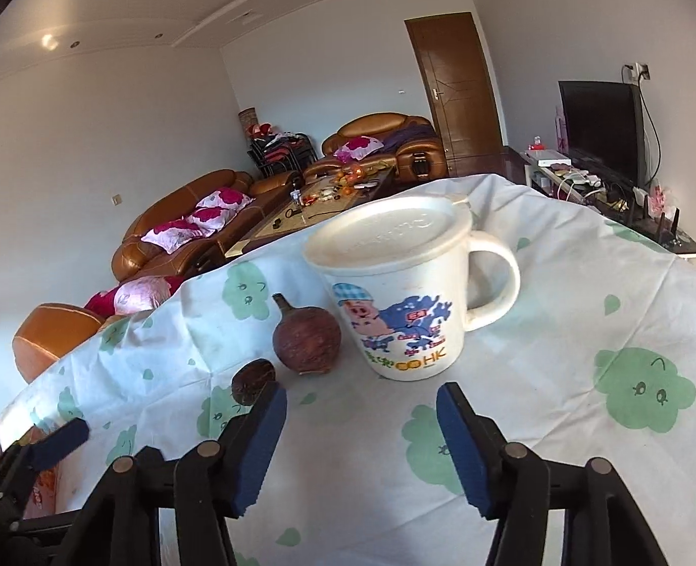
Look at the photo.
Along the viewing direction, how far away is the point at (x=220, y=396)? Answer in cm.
23.2 cm
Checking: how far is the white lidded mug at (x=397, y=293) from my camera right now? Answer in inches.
5.9 in
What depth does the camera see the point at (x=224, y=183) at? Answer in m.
3.171 m
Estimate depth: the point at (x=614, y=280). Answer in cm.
14.2 cm
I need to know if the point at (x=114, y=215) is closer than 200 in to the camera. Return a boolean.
true
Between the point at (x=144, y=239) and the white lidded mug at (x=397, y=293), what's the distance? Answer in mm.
2618 mm
